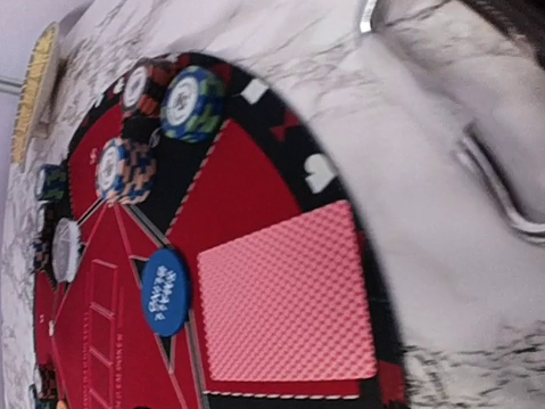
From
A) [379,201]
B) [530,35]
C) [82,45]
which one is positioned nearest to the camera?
[530,35]

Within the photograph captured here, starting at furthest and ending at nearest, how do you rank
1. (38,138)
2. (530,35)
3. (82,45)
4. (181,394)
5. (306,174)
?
(38,138) → (82,45) → (181,394) → (306,174) → (530,35)

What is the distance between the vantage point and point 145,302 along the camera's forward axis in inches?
8.58

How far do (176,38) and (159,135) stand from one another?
72 millimetres

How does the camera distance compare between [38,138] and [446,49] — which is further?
[38,138]

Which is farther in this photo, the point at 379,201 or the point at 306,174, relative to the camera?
the point at 306,174

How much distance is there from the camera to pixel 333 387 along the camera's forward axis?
0.427 ft

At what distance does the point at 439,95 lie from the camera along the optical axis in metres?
0.109

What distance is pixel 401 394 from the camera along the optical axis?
0.113m

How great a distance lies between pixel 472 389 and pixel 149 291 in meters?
0.176

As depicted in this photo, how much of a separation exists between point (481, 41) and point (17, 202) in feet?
2.296

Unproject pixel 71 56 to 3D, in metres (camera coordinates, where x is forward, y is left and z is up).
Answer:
(0.453, 0.267, 0.201)

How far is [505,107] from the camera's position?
10.5cm

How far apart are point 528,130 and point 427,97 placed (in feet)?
0.108

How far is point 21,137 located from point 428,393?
0.619 m

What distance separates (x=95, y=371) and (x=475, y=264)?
11.31 inches

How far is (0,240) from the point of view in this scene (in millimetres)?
695

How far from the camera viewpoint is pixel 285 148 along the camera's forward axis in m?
0.163

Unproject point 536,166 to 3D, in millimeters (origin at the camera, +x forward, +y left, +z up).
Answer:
(97, -77, 12)

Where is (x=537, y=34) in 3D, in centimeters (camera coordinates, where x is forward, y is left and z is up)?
(7.7, -6.6, 4.3)

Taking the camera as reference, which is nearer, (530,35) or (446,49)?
(530,35)

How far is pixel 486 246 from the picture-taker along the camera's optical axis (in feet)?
0.343

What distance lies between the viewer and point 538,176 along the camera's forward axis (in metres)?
0.096
